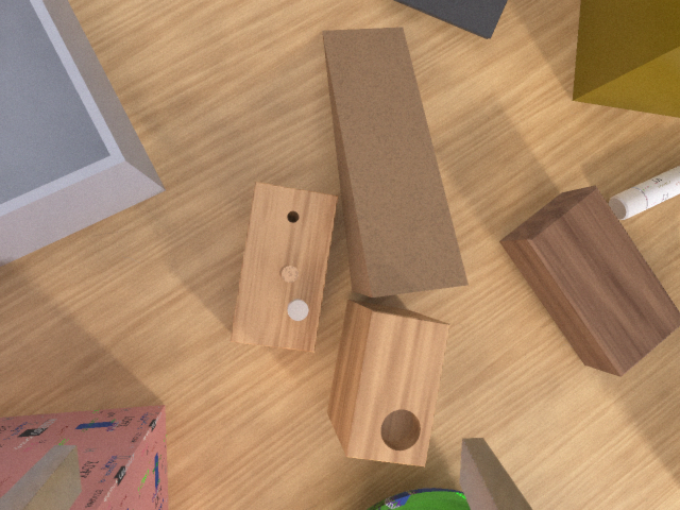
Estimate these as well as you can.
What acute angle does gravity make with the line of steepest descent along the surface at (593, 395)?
90°.
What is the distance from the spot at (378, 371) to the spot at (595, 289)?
5.2 inches.
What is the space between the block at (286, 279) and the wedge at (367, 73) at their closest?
0.2 inches.
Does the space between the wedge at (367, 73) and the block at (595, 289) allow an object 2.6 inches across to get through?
No.
